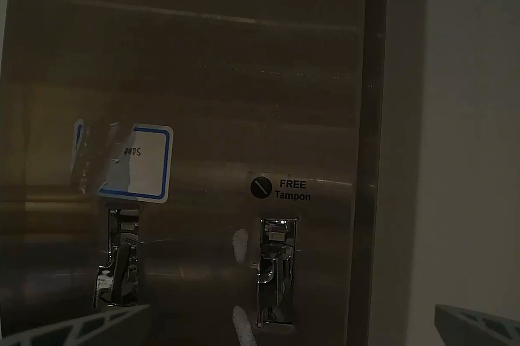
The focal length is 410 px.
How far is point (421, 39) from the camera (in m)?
0.34
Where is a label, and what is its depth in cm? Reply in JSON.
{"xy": [140, 164], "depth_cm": 31.5}
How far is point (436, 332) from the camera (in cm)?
35.5
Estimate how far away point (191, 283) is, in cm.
31.7
